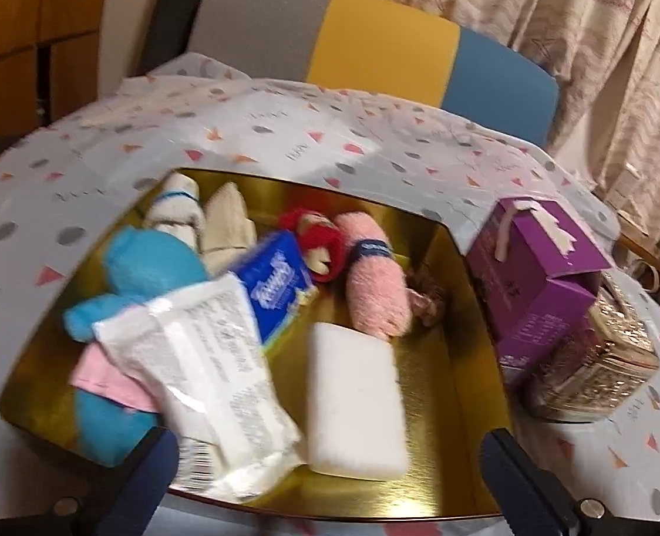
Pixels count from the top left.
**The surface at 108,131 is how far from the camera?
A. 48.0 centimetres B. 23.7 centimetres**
A

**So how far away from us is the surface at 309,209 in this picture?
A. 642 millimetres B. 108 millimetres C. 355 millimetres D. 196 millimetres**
C

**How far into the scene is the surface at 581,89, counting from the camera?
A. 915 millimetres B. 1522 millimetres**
A

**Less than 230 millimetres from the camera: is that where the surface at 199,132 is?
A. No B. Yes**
A

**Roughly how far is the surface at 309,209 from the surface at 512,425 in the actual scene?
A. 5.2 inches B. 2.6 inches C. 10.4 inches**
C

